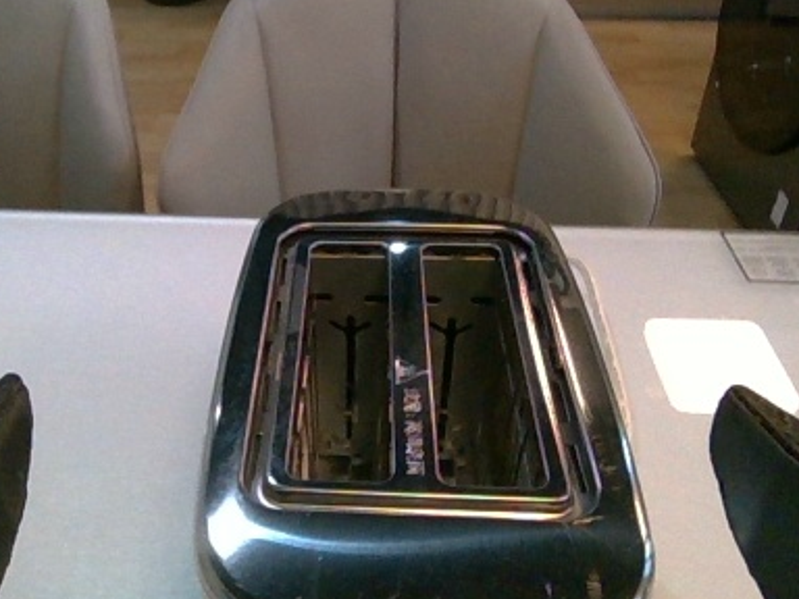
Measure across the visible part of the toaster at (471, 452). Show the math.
Physical size ≈ 15.0 cm
Edges: (204, 452), (629, 452)
Apparent size = 629 − 204 = 425 px
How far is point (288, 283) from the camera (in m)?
0.381
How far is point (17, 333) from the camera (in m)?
0.647
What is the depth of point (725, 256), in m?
0.713
